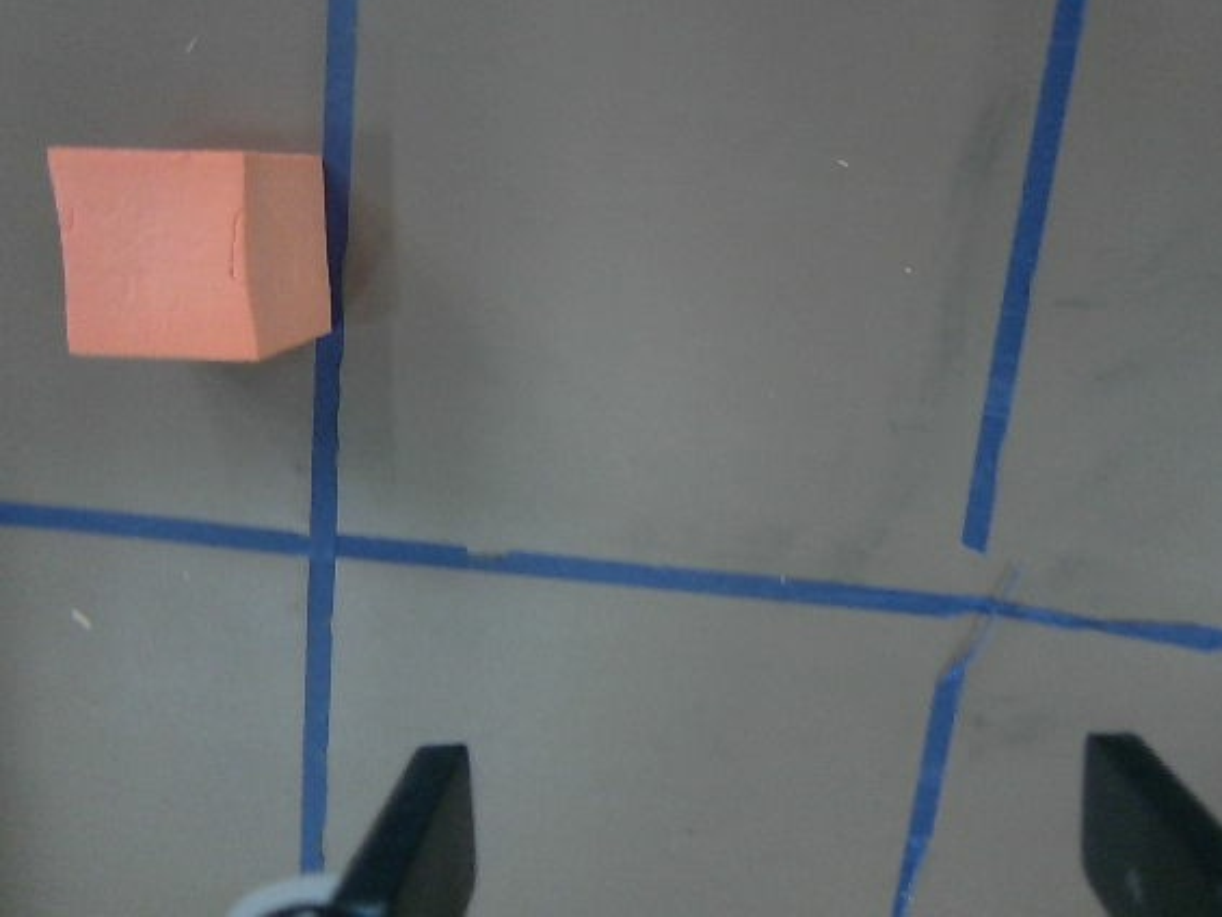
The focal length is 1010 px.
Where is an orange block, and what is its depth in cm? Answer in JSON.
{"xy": [195, 247], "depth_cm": 29.4}
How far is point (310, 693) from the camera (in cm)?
39.2
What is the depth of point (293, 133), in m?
0.345
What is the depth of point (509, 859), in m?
0.408
